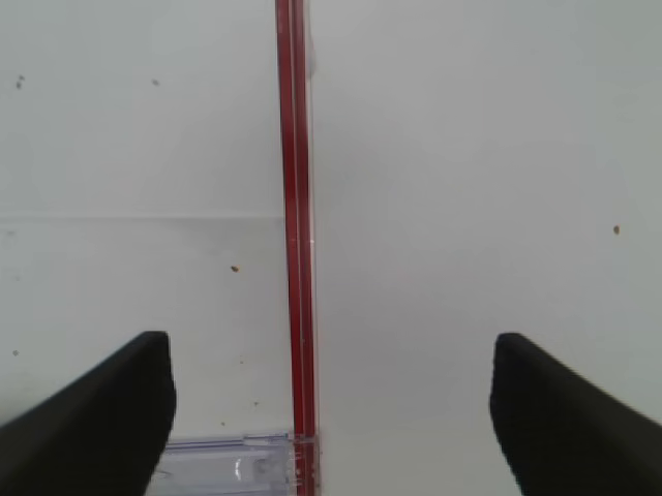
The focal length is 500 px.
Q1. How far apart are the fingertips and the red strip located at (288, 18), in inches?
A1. 5.3 in

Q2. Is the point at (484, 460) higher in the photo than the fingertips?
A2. no

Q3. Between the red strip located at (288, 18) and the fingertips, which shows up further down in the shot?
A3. the fingertips

